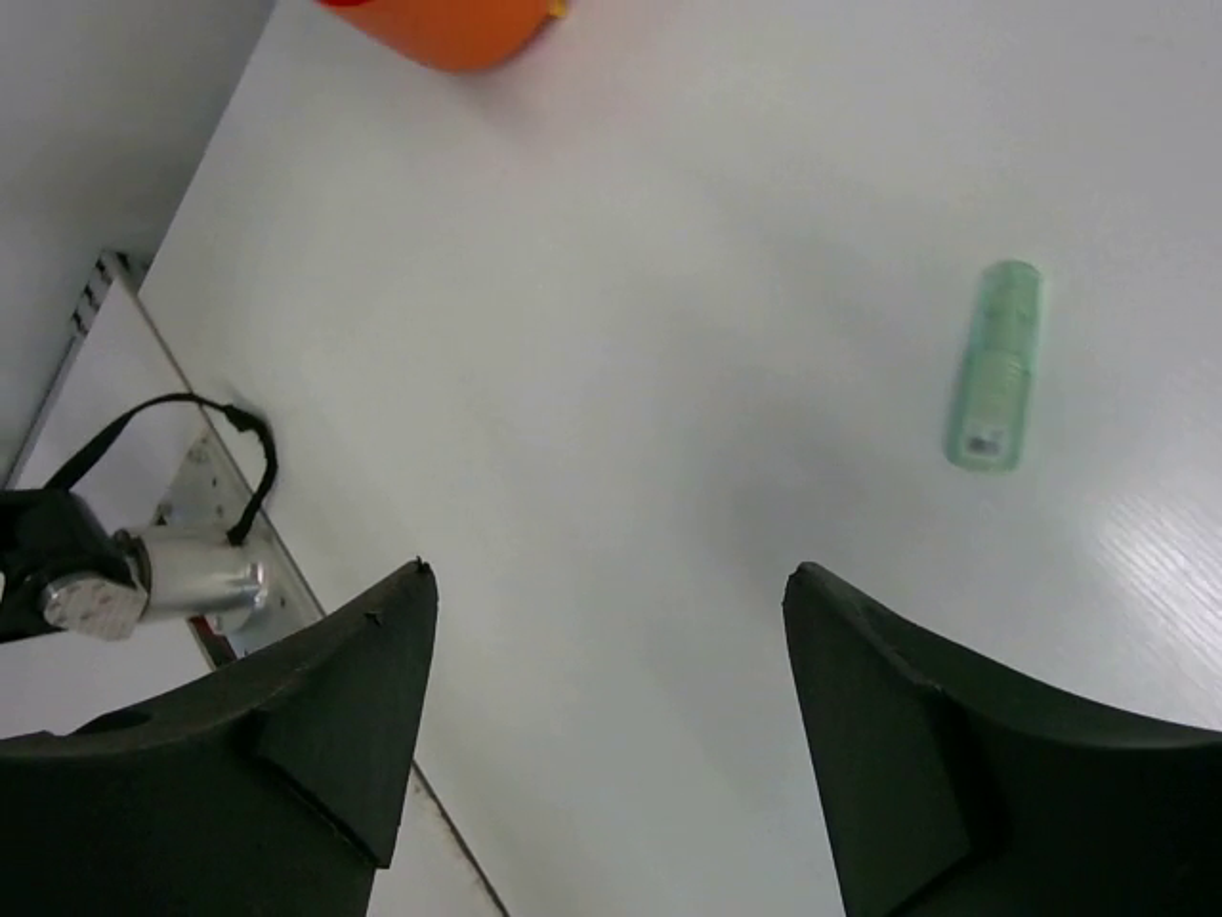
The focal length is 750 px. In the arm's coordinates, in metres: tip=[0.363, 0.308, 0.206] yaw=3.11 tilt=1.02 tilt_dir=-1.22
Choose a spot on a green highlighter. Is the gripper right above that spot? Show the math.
Green highlighter: pixel (999, 363)
Going straight down, the gripper lands at: (864, 537)
Offset right in the image ≈ 0.057 m
Offset up in the image ≈ 0.071 m
Image right, in the arm's axes = (cos(yaw), sin(yaw)) = (cos(3.11), sin(3.11)) = (-1.000, 0.032)
Image up, in the arm's axes = (-sin(yaw), cos(yaw)) = (-0.032, -1.000)
Move = offset right × image right + offset up × image up = 0.057 × (-1.000, 0.032) + 0.071 × (-0.032, -1.000) = (-0.059, -0.069) m
Goal = tip + move = (0.363, 0.308) + (-0.059, -0.069) = (0.304, 0.239) m
Length of the move = √((-0.059)² + (-0.069)²) = 0.091 m
Lined up (within 0.02 m)? 0.091 ≥ 0.02, so no
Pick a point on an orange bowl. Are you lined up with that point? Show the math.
Orange bowl: pixel (440, 33)
Going straight down, the gripper lands at: (864, 537)
Offset right in the image ≈ -0.206 m
Offset up in the image ≈ 0.270 m
Image right, in the arm's axes = (cos(yaw), sin(yaw)) = (cos(3.11), sin(3.11)) = (-1.000, 0.032)
Image up, in the arm's axes = (-sin(yaw), cos(yaw)) = (-0.032, -1.000)
Move = offset right × image right + offset up × image up = -0.206 × (-1.000, 0.032) + 0.270 × (-0.032, -1.000) = (0.197, -0.277) m
Goal = tip + move = (0.363, 0.308) + (0.197, -0.277) = (0.560, 0.031) m
Length of the move = √(0.197² + (-0.277)²) = 0.340 m
Lined up (within 0.02 m)? 0.340 ≥ 0.02, so no
